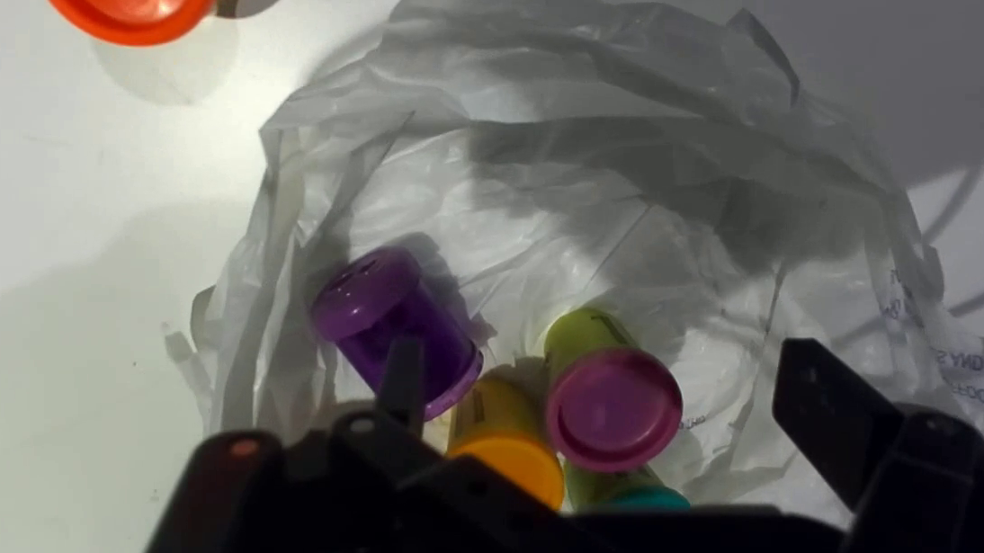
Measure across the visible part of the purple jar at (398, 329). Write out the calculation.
Real size ≈ 6.6 cm
Edges: (341, 270), (461, 395)
Size in pixels = sqrt((461 - 341)^2 + (395 - 270)^2) = 173 px
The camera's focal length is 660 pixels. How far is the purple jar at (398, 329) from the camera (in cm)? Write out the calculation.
Depth = focal length * real size / size in pixels = 660 * 6.6 / 173 = 25.2 cm
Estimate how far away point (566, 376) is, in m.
0.238
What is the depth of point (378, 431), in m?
0.114
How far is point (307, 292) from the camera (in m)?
0.255
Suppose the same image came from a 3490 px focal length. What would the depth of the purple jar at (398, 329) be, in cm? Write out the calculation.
Depth = focal length * real size / size in pixels = 3490 * 6.6 / 173 = 133.1 cm
